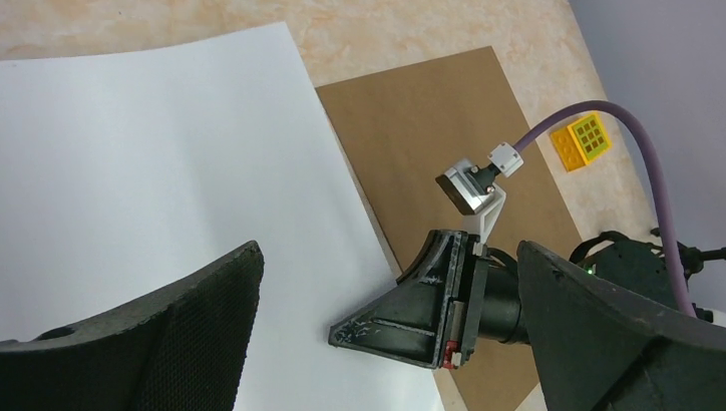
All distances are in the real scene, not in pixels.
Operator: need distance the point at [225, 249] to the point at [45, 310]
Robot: ~121 millimeters.
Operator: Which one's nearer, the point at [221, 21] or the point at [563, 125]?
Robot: The point at [221, 21].
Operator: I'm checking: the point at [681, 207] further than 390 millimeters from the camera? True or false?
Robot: True.
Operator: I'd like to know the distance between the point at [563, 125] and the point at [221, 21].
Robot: ~512 millimeters.
